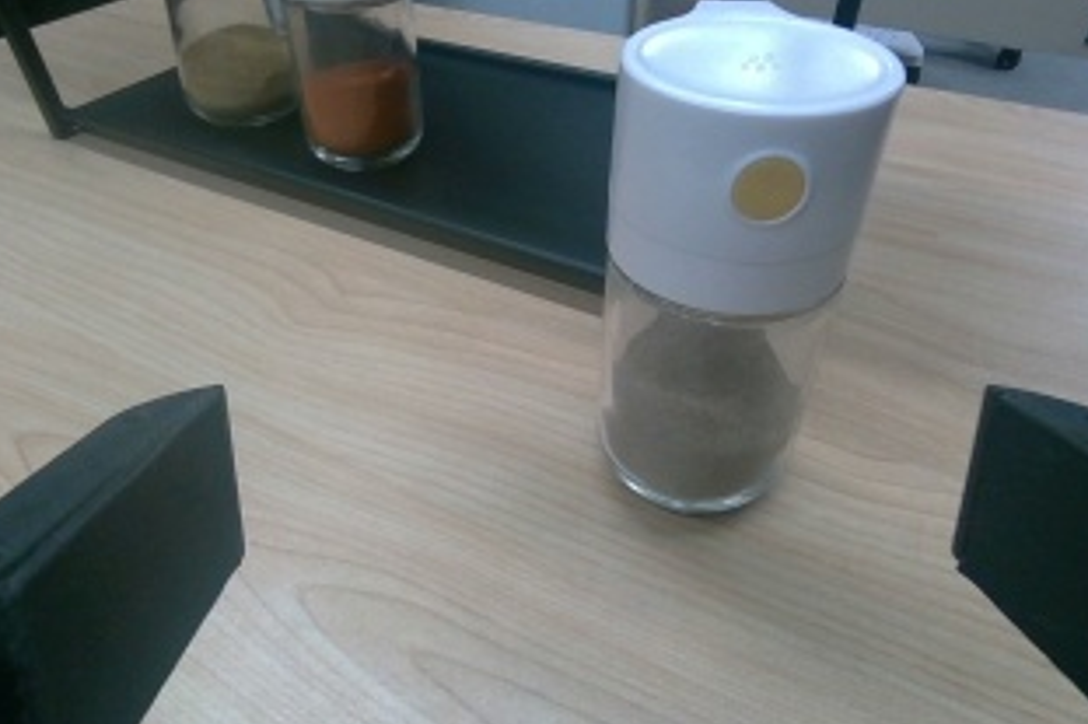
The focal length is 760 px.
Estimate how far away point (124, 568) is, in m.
0.068
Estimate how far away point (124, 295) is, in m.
0.317
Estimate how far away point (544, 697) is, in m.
0.187
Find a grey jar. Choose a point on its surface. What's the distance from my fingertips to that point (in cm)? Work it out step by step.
Where the fingertips would meet: at (590, 419), depth ≈ 11.2 cm
Grey jar: at (711, 271), depth ≈ 16.4 cm
Ahead = object depth − fingertip depth = 16.4 − 11.2 = 5.2 cm
Right of the fingertips ≈ 3.0 cm
Down from the fingertips ≈ -2.8 cm
Distance = √(ahead² + right² + down²) = √(5.2² + 3.0² + (-2.8)²) = 6.6 cm
